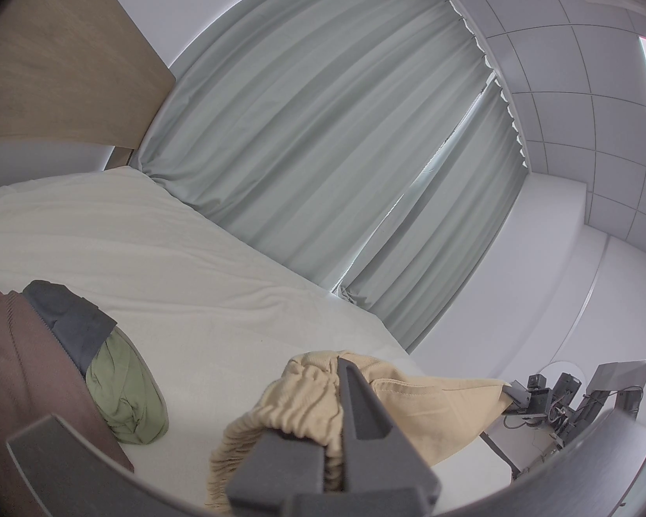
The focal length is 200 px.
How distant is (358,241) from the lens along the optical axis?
4.379 feet

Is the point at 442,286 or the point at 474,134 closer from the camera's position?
the point at 474,134

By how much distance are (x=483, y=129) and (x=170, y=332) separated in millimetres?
2284

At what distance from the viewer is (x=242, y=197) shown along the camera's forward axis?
3.339 ft

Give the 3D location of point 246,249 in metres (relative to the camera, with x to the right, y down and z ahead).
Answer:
(-0.396, -0.048, 1.008)

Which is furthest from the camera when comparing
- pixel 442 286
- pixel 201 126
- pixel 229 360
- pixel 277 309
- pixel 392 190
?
pixel 442 286

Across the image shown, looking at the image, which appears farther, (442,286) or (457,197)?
(442,286)

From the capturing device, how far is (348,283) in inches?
57.71

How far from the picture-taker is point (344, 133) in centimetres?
102.2

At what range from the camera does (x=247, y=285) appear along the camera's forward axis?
69.0cm

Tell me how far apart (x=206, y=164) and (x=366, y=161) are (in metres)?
0.881

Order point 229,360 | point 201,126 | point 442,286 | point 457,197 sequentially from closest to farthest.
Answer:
point 229,360 < point 201,126 < point 457,197 < point 442,286

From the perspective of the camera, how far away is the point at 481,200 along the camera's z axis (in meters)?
1.548

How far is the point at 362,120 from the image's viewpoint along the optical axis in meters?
1.020

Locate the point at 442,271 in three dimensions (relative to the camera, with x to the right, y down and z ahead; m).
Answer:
(1.109, 0.121, 1.710)

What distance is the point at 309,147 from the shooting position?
1.001 m

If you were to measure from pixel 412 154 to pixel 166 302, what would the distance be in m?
1.478

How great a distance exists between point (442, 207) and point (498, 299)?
122.3cm

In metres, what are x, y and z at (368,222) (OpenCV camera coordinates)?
(0.298, -0.232, 1.295)

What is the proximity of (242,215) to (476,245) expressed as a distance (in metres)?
2.126

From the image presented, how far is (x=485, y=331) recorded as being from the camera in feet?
5.343

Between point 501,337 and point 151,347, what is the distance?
248.4 centimetres

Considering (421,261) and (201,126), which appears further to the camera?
(421,261)
